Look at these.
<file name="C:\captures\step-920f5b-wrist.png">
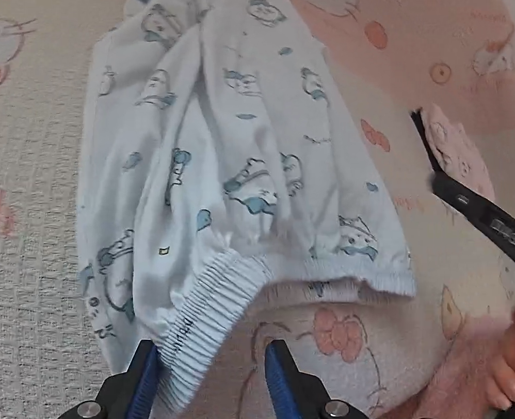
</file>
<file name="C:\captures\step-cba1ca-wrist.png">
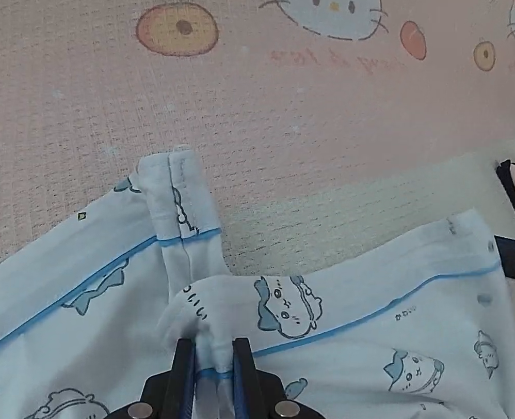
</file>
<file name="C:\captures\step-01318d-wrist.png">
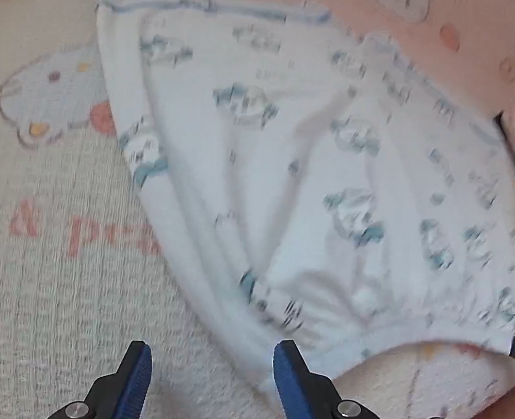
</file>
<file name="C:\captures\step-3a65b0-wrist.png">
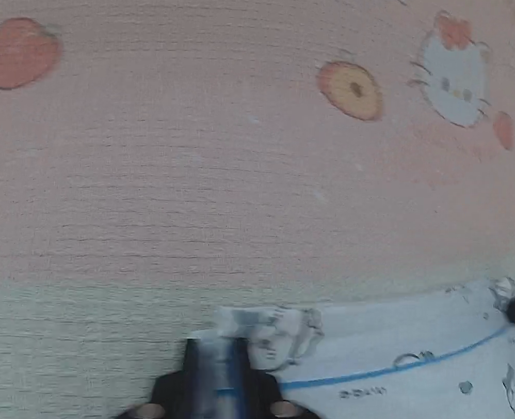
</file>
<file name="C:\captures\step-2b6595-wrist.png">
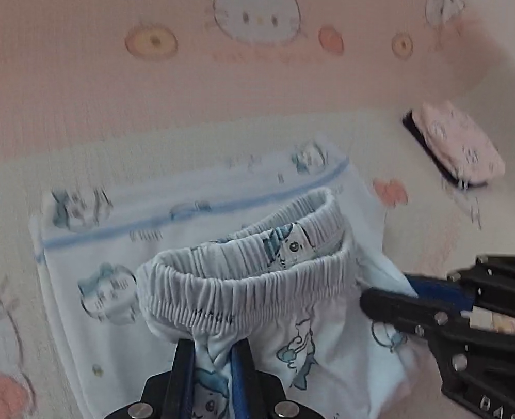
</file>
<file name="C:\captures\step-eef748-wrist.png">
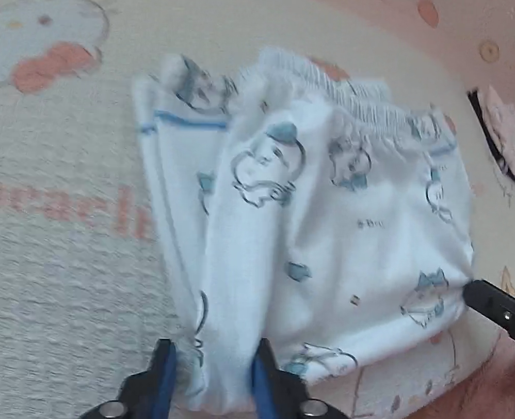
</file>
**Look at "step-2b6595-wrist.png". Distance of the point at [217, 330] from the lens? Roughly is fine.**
Around 11 cm.

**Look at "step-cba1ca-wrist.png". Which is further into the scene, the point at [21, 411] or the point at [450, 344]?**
The point at [450, 344].

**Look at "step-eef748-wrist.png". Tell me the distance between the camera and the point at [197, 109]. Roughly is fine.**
Around 18 cm.

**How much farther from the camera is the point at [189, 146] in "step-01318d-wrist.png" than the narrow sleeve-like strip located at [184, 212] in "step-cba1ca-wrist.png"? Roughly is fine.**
3 cm.

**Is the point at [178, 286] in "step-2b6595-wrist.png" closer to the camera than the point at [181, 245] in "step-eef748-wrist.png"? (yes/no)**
Yes.

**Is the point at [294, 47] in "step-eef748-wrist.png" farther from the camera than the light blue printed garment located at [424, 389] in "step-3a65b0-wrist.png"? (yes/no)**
Yes.

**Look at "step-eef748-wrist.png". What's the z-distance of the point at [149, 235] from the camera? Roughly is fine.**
Around 16 cm.

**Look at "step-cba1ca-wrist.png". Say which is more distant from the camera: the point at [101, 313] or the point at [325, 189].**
The point at [325, 189].

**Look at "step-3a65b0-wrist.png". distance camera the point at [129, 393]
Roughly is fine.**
Around 11 cm.

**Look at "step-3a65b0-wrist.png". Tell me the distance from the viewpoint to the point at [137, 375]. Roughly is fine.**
Around 12 cm.

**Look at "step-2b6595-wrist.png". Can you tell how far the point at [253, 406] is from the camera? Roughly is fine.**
Around 7 cm.

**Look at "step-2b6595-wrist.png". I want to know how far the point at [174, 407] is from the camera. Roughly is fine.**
Around 7 cm.

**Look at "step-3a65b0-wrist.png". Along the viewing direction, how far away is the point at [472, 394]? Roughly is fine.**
Around 14 cm.

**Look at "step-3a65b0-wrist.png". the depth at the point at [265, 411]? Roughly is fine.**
Around 7 cm.

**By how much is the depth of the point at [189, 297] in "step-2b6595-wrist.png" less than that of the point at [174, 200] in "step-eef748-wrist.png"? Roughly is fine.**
4 cm.

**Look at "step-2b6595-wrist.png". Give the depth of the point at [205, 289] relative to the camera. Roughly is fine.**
Around 11 cm.

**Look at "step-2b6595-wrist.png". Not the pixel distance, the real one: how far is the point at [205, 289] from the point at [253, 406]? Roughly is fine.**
Around 5 cm.

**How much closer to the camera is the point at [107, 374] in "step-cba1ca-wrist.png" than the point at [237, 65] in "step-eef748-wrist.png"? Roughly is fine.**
11 cm.

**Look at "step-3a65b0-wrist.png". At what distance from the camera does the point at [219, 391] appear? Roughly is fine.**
Around 11 cm.

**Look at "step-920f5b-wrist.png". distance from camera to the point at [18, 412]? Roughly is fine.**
Around 9 cm.

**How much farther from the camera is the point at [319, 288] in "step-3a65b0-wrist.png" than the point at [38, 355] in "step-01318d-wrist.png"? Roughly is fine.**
5 cm.

